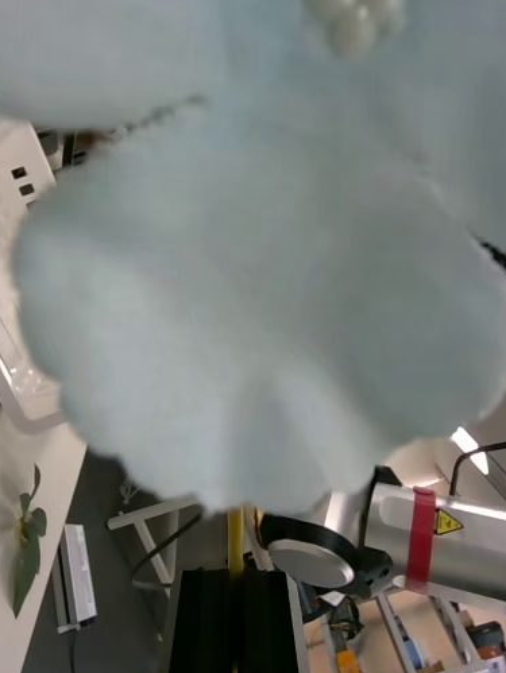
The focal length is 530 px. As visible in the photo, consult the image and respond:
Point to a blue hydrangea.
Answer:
(253, 201)

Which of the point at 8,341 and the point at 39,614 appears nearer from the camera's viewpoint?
the point at 8,341

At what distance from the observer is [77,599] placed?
207.3cm

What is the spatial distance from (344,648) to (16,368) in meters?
5.181

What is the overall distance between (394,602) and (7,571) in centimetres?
562.5

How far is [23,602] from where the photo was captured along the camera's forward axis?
562 mm

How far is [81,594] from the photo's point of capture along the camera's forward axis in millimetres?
2118

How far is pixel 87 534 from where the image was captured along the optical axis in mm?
2523

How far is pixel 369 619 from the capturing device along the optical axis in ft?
17.372

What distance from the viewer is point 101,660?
229.2 centimetres

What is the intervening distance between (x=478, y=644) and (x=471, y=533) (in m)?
5.344

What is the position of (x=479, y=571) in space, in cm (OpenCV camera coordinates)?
(20.0, 20.7, 47.4)

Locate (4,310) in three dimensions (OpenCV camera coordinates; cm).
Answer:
(-33.8, -3.5, 70.9)

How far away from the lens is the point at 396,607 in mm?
5302

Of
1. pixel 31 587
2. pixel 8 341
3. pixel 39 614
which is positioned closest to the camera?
pixel 31 587

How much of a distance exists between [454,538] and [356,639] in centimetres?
547.1

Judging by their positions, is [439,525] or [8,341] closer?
[439,525]

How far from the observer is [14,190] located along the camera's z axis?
744mm
